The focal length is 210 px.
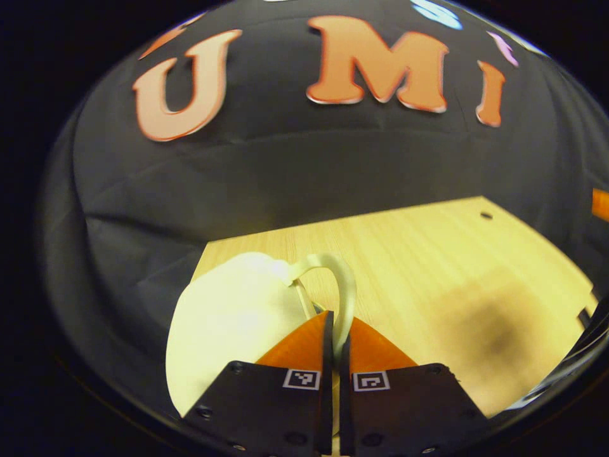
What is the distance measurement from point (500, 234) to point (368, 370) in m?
0.729

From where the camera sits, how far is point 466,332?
0.252m

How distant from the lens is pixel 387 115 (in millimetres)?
402

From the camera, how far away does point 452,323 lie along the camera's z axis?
28.4 cm

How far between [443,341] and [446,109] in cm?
67.7

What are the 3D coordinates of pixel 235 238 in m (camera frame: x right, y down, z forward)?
(-0.236, 0.039, 0.657)

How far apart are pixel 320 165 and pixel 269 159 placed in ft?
0.427

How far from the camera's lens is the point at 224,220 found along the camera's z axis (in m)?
0.568

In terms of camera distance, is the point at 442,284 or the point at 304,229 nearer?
the point at 442,284

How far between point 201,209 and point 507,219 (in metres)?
1.069

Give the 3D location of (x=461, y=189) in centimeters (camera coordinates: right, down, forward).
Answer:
(59.9, -18.1, 60.1)

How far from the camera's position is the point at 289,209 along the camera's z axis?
581 millimetres

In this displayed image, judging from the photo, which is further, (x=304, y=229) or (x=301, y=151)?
(x=304, y=229)

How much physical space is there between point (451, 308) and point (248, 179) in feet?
1.919

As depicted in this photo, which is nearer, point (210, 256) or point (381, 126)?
point (381, 126)

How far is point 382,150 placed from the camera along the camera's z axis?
47.6 cm

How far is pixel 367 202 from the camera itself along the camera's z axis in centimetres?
60.4

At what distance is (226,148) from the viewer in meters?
0.419

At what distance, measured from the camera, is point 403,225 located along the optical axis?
592 millimetres

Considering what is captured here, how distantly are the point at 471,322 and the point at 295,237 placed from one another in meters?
0.547

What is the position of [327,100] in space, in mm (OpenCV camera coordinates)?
(37, -325, 368)
